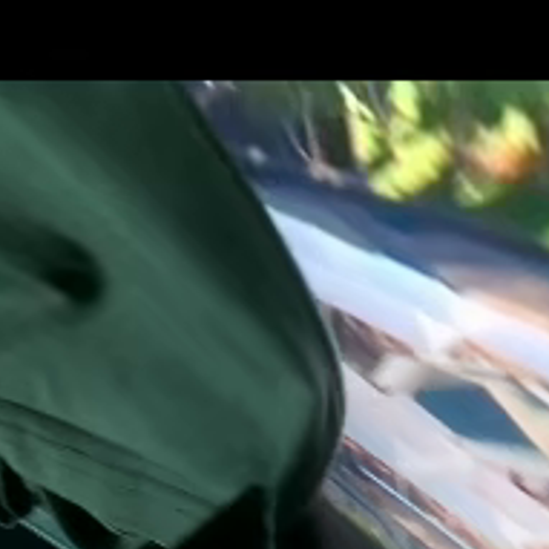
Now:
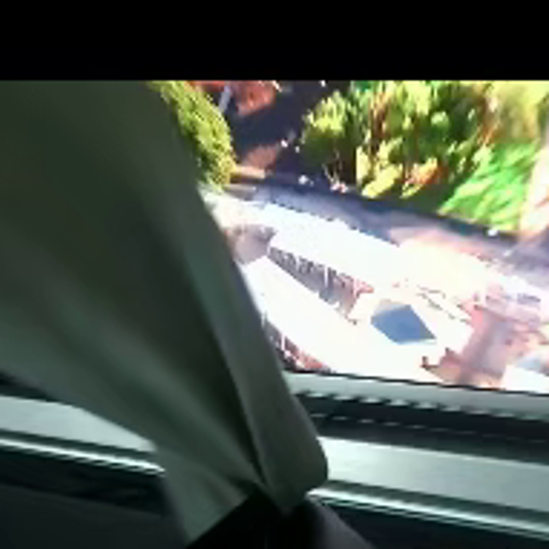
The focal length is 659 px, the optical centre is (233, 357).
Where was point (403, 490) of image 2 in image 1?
out of view
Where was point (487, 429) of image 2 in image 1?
out of view
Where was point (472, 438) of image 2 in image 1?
out of view
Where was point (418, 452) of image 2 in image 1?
out of view
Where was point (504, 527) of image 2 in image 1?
out of view
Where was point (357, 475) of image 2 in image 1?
out of view
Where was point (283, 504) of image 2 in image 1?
on the gripper
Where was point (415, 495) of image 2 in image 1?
out of view
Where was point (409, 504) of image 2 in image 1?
out of view
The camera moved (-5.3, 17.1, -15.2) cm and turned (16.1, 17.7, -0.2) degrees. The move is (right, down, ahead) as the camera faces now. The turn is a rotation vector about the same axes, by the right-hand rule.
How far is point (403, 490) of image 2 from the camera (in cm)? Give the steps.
Match in image 1: out of view, so can't triangulate
Depth ≈ 37.1 cm
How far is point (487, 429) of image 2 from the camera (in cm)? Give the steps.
Match in image 1: out of view, so can't triangulate
Depth ≈ 35.9 cm
